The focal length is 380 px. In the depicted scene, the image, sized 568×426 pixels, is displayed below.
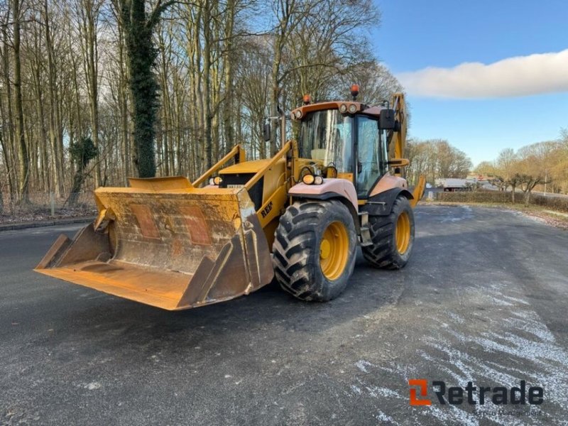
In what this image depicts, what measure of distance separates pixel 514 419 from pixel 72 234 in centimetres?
1220

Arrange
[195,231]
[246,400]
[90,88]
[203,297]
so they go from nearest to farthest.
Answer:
1. [246,400]
2. [203,297]
3. [195,231]
4. [90,88]

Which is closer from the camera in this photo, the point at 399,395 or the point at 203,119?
the point at 399,395

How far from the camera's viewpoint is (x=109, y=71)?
82.3 feet

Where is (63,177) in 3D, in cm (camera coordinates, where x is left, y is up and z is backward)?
(1300, 207, -2264)

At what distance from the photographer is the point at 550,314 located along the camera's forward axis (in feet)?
14.8

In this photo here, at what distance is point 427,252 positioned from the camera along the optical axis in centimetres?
872

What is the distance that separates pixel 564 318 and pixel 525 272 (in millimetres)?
2622

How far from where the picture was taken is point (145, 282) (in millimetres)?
4078

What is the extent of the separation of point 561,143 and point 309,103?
133ft

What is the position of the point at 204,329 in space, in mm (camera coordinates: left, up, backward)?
(828, -1221, -4016)

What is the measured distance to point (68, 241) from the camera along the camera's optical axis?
15.2 feet

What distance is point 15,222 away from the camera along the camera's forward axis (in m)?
14.2

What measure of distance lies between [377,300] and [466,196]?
3920 centimetres

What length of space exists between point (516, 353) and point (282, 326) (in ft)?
7.24

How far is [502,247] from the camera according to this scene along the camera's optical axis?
9.61 meters

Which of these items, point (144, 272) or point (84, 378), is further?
point (144, 272)

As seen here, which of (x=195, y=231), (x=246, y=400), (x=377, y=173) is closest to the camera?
(x=246, y=400)

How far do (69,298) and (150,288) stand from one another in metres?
2.05

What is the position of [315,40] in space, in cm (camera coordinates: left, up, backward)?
(-198, 1078, -2403)

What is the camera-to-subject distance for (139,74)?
12562 mm

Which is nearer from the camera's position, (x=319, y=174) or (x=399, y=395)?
(x=399, y=395)

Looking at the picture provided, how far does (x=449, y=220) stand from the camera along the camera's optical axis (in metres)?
17.9
